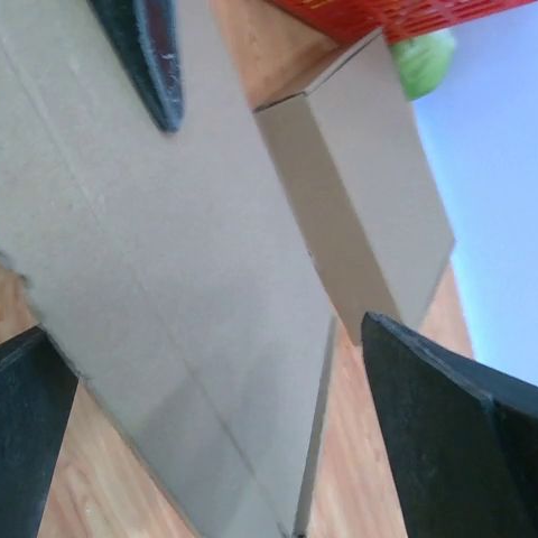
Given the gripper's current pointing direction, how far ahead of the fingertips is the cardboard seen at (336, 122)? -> 264 mm
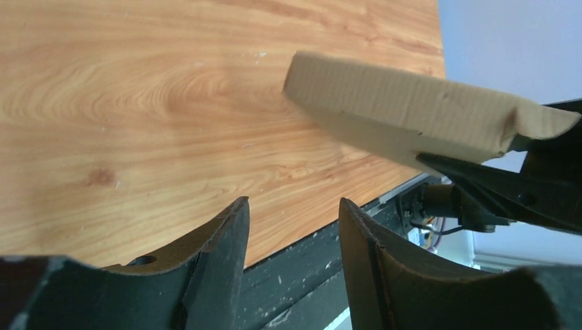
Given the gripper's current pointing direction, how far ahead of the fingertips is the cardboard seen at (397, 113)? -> 53 mm
